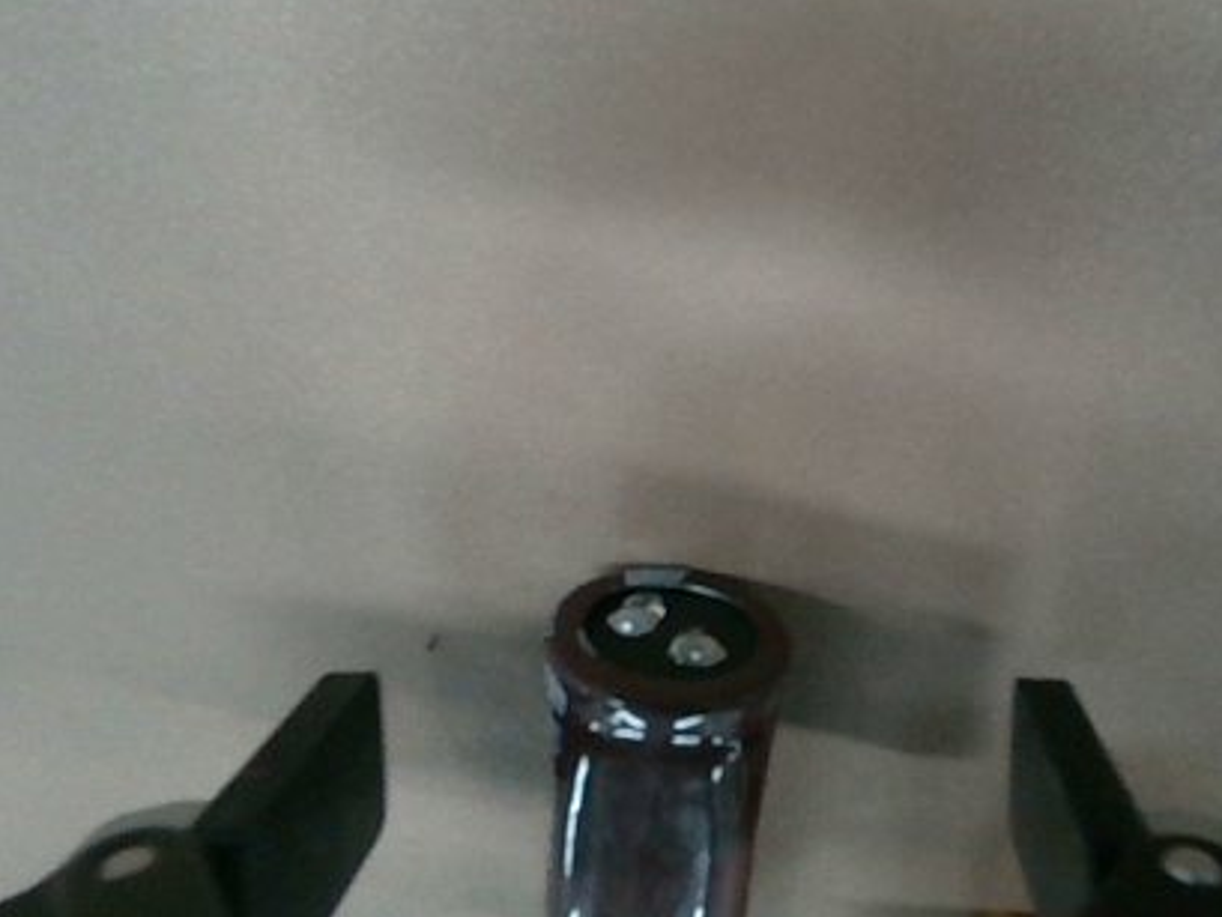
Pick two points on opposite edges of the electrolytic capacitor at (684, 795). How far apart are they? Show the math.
True size ≈ 2.4 cm
Opposite edges: (560, 788), (760, 800)
Size in the image = √((760 − 560)² + (800 − 788)²) = 200 px
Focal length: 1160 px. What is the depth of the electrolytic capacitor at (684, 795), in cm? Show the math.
Depth = focal length × true size ÷ size in the image = 1160 × 2.4 ÷ 200 = 13.9 cm
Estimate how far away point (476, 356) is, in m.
0.148
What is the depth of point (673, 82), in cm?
13.7
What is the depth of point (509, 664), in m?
0.161
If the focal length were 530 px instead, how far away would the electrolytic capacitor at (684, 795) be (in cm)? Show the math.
Depth = focal length × true size ÷ size in the image = 530 × 2.4 ÷ 200 = 6.4 cm
